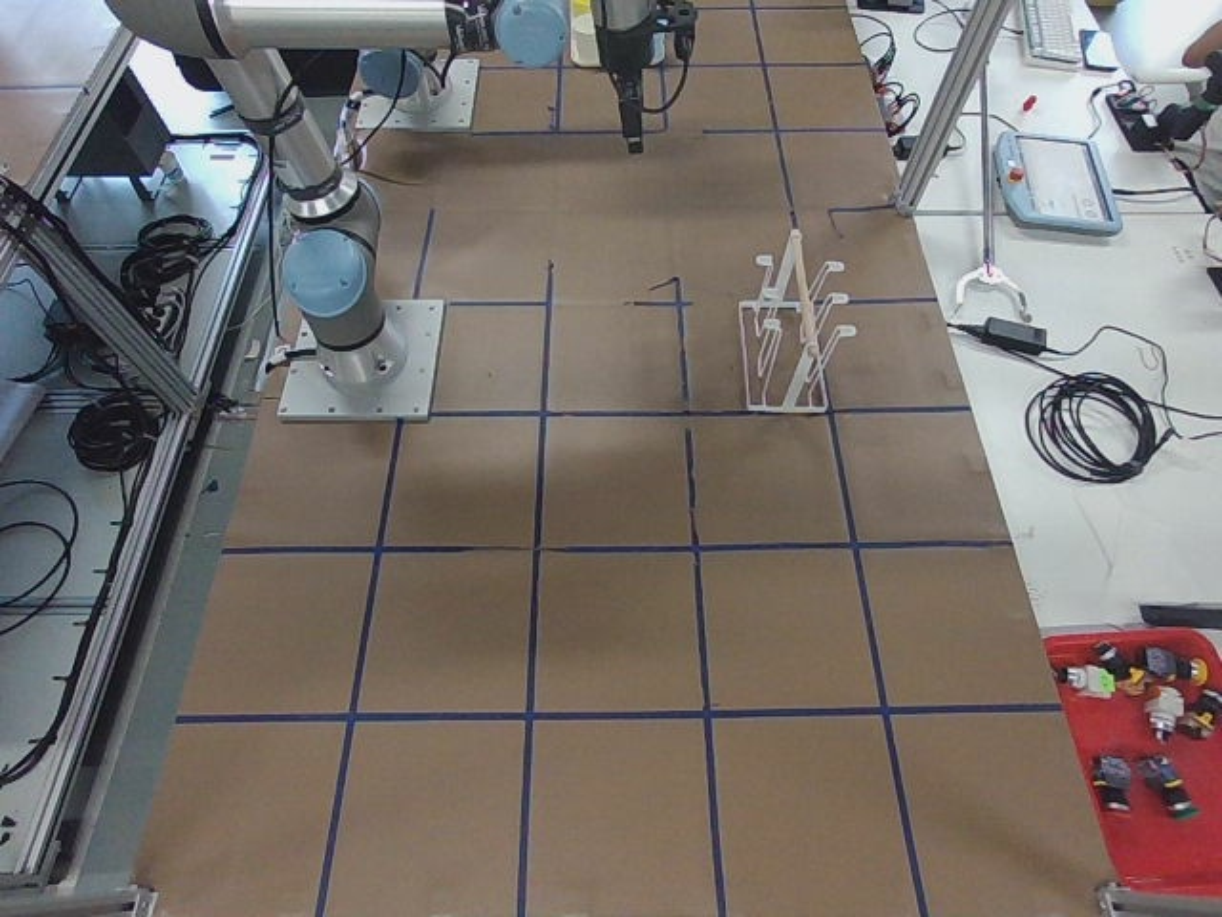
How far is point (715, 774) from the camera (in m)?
0.909
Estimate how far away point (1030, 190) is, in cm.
150.4
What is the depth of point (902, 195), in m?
1.372
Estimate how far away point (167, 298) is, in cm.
213.8
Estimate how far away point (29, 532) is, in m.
1.783
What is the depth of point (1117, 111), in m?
1.660
